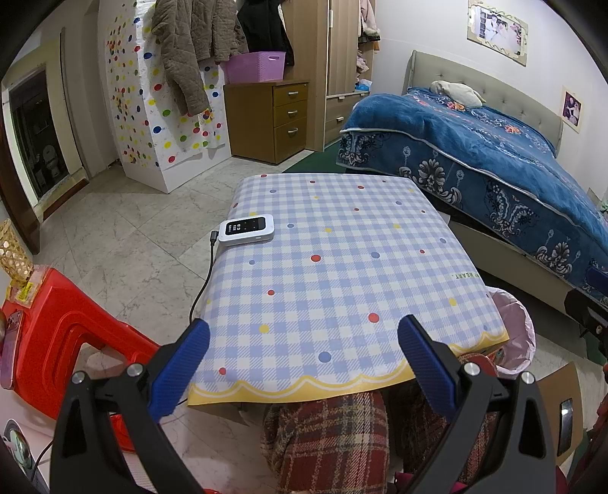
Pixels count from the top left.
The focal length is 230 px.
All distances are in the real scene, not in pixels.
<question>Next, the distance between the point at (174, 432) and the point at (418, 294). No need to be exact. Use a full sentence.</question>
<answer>Going straight from the point at (174, 432) to the point at (418, 294) covers 0.77 m.</answer>
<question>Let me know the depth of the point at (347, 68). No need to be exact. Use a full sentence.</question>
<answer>The distance between the lens and the point at (347, 68) is 1.45 m.</answer>
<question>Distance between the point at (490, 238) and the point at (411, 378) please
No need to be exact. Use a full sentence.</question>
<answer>The estimated distance from the point at (411, 378) to the point at (490, 238) is 0.71 m.</answer>
